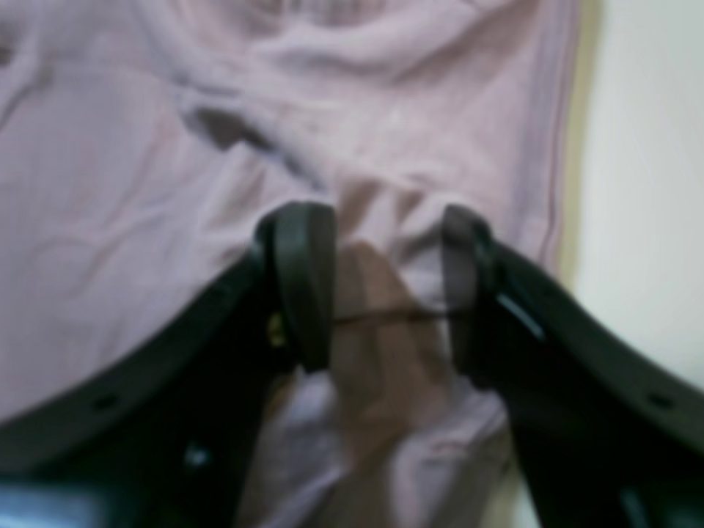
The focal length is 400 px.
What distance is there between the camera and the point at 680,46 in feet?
0.336

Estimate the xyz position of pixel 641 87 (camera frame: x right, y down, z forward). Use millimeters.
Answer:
(80, -49, 104)

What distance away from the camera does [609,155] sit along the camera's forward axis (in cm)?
10.4

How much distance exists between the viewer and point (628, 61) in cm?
10.6

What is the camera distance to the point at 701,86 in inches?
3.89

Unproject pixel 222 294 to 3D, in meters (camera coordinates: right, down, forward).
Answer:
(-0.026, 0.006, 0.084)

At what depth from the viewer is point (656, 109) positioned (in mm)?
102

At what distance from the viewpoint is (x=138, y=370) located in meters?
0.064

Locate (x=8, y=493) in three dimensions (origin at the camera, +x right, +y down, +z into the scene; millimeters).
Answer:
(-35, 24, 44)

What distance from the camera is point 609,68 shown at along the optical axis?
0.355ft

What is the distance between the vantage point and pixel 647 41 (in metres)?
0.106

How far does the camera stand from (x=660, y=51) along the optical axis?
0.104 m
